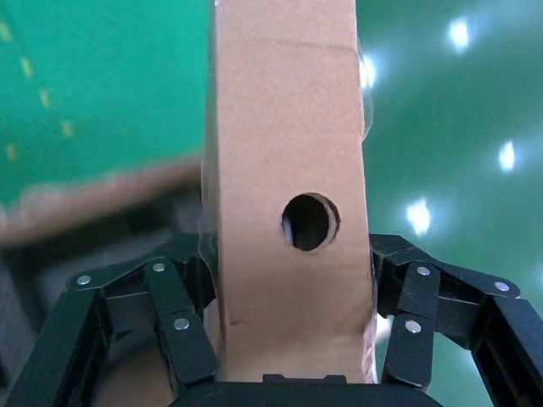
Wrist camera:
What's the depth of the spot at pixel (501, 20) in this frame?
Estimated at 74.4 cm.
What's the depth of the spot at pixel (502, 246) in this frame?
73.0 cm from the camera.
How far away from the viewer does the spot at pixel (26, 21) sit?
Around 53.1 cm.
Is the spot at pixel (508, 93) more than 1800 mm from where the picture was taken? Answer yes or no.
No
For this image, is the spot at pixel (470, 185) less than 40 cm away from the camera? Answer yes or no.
No
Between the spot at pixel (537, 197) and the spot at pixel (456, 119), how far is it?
I'd say 23.2 cm.
